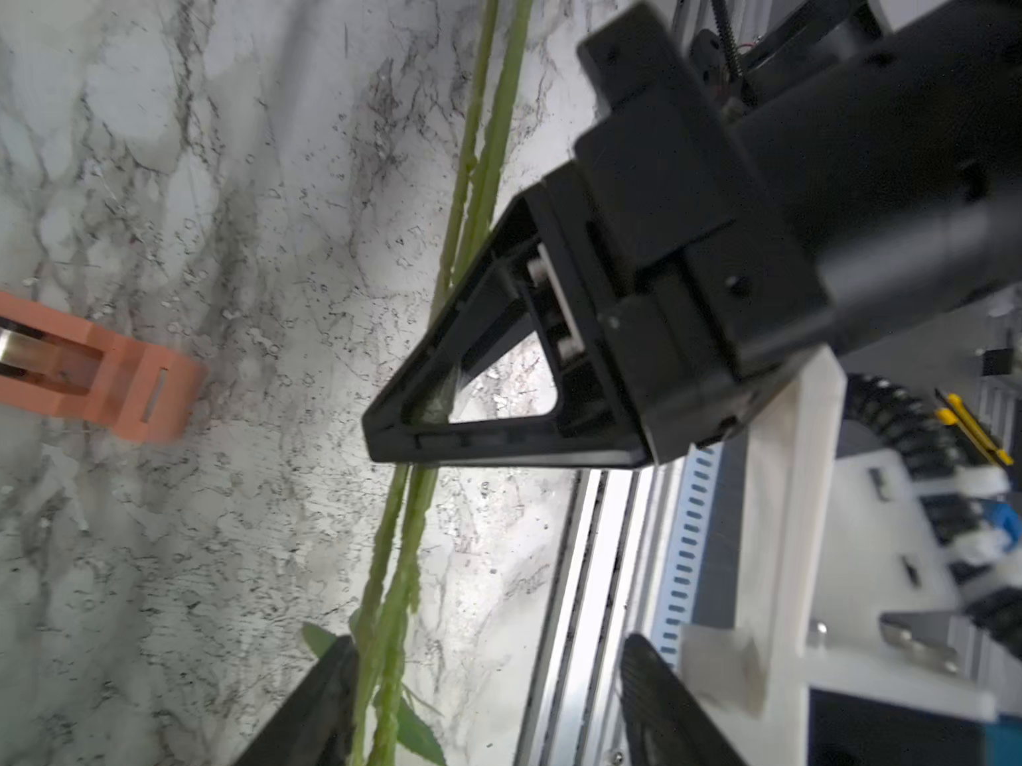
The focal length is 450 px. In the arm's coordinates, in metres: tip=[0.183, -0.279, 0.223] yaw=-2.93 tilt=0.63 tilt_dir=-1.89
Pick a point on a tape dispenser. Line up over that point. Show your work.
Tape dispenser: pixel (14, 351)
Spot straight below the gripper: (370, 511)
Error right in the picture ≈ -0.155 m
Error up in the picture ≈ 0.080 m
Picture right, in the arm's axes = (cos(yaw), sin(yaw)) = (cos(-2.93), sin(-2.93)) = (-0.978, -0.210)
Picture up, in the arm's axes = (-sin(yaw), cos(yaw)) = (0.210, -0.978)
Move = error right × picture right + error up × picture up = -0.155 × (-0.978, -0.210) + 0.080 × (0.210, -0.978) = (0.168, -0.046) m
Goal = tip + move = (0.183, -0.279) + (0.168, -0.046) = (0.351, -0.325) m
Distance to move = √(0.168² + (-0.046)²) = 0.174 m
Lined up before moving (within 0.02 m)? 0.174 ≥ 0.02, so no
